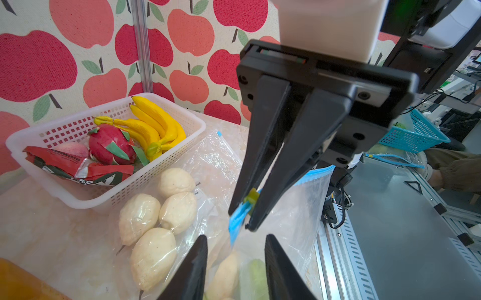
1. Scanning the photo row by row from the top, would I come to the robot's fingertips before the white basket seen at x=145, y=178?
No.
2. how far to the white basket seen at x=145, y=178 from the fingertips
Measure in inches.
13.5 inches.
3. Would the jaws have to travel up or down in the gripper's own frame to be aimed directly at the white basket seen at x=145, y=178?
Down.
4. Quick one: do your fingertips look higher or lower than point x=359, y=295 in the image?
Higher.
